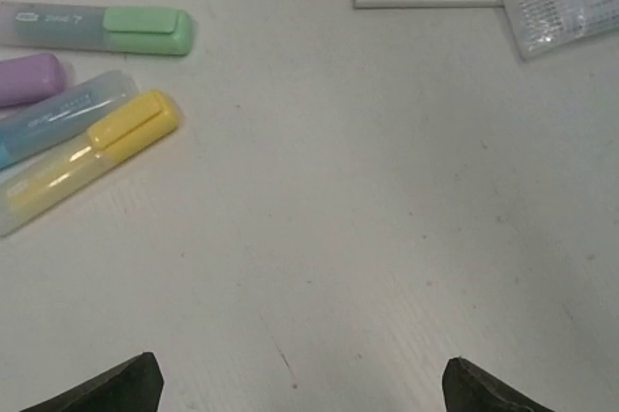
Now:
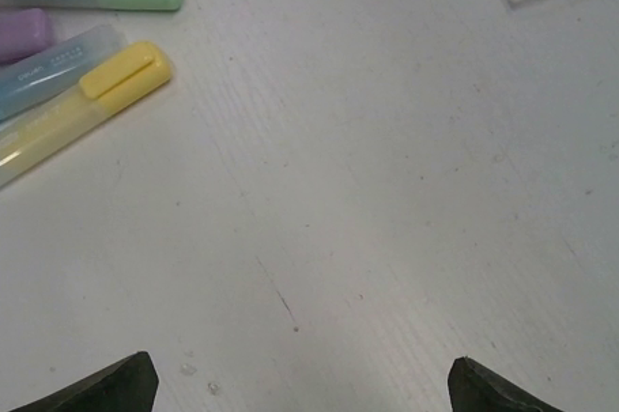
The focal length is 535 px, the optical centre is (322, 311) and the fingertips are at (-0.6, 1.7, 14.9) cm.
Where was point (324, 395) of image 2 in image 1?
out of view
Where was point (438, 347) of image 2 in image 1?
[435, 411]
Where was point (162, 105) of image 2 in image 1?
[168, 153]
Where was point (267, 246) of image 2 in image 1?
[269, 302]
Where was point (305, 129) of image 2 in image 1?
[310, 183]
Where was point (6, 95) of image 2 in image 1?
[16, 141]
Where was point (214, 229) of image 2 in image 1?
[217, 282]
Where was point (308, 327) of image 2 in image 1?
[306, 384]
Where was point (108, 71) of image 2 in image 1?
[117, 120]
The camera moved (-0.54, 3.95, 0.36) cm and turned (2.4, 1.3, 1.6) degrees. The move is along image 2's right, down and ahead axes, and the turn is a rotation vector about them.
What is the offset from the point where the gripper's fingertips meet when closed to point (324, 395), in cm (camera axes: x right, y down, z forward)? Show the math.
Match in image 1: out of view, so can't triangulate
Depth: about 24.9 cm
Right of the camera = (x - centre x) * depth / focal length = (324 - 322) * 24.9 / 535 = 0.1 cm
Down from the camera = (y - centre y) * depth / focal length = (395 - 311) * 24.9 / 535 = 3.9 cm
From the fingertips = (right, down, depth) - fingertips = (0.1, 3.9, 24.9) - (-0.6, 1.7, 14.9) = (0.7, 2.2, 10.0) cm
If I closed now, would that point be between the fingertips? no
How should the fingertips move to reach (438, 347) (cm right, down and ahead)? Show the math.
Match in image 1: (435, 411)
Lens distortion: small
Corrected for the turn = (435, 411) rotated by (-2.4, -1.3, -1.6) degrees = (426, 431)
Disparity in y = 431 - 347 = 84 px
Pixels from centre = 431 - 311 = 120 px
Depth = (focal length * move down - pixels from centre * move ahead) / disparity = (535 * 3.95 - 120 * 0.36) / 84 = (2113.25 - 43.2) / 84 = 2070.05 / 84 = 24.6 cm
Right of the camera = (x - centre x) * depth / focal length = (438 - 322) * 24.6 / 535 = 5.3 cm
Down from the camera = (y - centre y) * depth / focal length = (347 - 311) * 24.6 / 535 = 1.7 cm
From the fingertips = (right, down, depth) - fingertips = (5.3, 1.7, 24.6) - (-0.6, 1.7, 14.9) = (5.9, 0.0, 9.7) cm
If I closed now, would that point be between the fingertips? no
